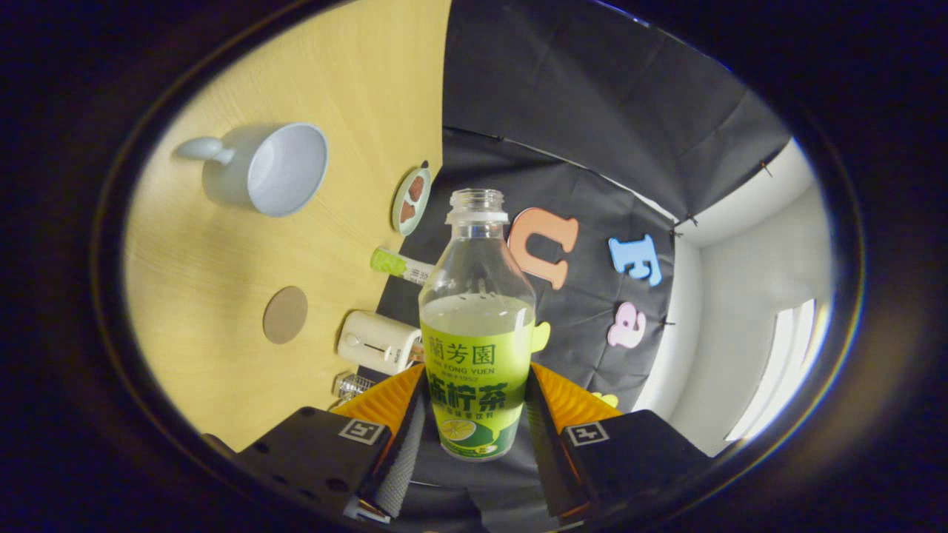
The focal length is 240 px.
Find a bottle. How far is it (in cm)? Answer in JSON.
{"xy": [475, 298], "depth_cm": 11.5}
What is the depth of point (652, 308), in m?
0.992
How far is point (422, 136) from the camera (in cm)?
60.7
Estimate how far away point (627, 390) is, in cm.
91.6
